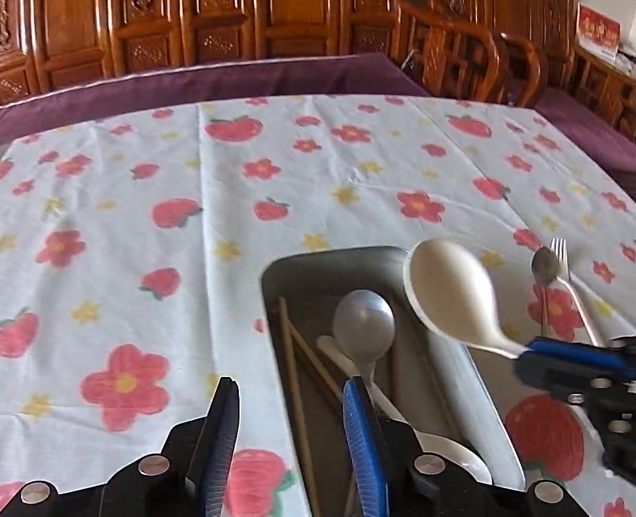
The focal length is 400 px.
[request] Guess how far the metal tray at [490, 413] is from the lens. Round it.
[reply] 21 cm
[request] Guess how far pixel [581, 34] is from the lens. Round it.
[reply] 125 cm
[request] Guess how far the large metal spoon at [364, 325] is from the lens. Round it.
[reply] 27 cm
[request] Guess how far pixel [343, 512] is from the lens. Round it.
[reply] 21 cm
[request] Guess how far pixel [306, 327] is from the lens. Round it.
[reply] 30 cm
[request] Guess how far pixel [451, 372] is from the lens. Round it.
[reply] 26 cm
